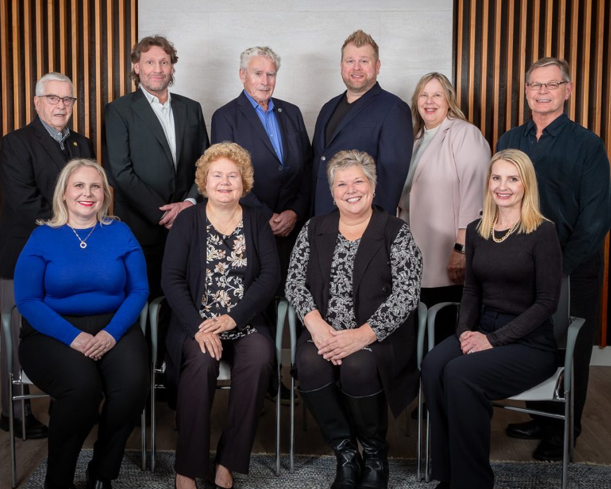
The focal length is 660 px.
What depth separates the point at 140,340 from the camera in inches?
110

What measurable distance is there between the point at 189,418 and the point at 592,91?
357cm

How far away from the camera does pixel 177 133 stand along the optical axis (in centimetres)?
362

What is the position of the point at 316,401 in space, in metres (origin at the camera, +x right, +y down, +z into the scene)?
(0.04, 0.66, 2.77)

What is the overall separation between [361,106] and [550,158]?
39.3 inches

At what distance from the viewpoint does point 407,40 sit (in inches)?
179

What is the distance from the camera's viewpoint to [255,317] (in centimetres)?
298

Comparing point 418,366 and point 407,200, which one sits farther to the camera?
point 407,200

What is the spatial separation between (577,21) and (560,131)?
68.5 inches

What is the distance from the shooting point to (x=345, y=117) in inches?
139

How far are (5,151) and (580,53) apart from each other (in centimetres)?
372

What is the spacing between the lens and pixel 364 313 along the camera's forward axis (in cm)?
285

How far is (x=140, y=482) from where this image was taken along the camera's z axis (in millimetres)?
2808

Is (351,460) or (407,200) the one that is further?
(407,200)

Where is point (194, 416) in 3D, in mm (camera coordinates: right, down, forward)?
(-451, 699, 2662)

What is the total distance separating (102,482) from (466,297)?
1.70 meters

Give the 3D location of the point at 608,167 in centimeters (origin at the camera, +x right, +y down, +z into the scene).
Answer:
(143, -36, 313)

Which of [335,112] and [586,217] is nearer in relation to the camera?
[586,217]

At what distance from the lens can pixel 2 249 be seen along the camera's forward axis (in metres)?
3.25

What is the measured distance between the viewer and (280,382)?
2963 millimetres

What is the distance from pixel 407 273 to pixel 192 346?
97 cm
